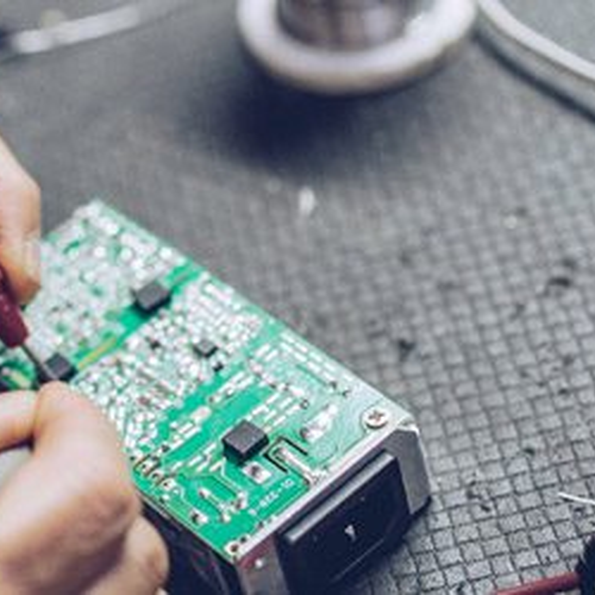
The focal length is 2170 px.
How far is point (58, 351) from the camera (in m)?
0.539
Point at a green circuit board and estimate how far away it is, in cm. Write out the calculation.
Location: (189, 381)
Endpoints: (46, 277), (327, 481)
Size in pixels = sqrt((327 - 46)^2 + (481 - 277)^2) = 347 px
Actual size ≈ 8.4 cm
Depth = focal length * actual size / size in pixels = 2170 * 8.4 / 347 = 52.5 cm
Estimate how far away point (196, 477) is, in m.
0.499
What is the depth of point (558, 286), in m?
0.572
